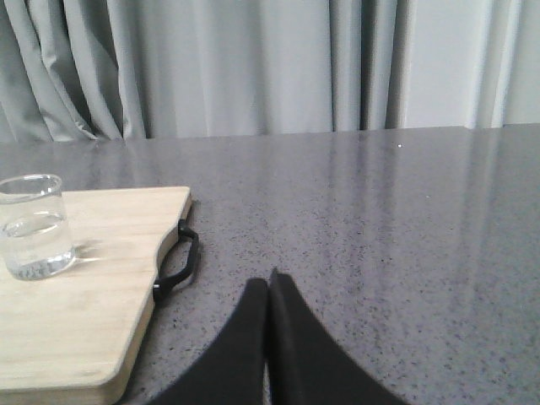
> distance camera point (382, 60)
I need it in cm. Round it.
73 cm.
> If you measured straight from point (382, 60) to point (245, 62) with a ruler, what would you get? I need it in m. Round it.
0.24 m.
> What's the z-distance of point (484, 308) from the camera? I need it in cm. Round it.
27 cm.
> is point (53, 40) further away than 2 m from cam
No.
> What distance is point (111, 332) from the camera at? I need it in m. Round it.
0.23 m.
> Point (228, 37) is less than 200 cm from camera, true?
Yes.
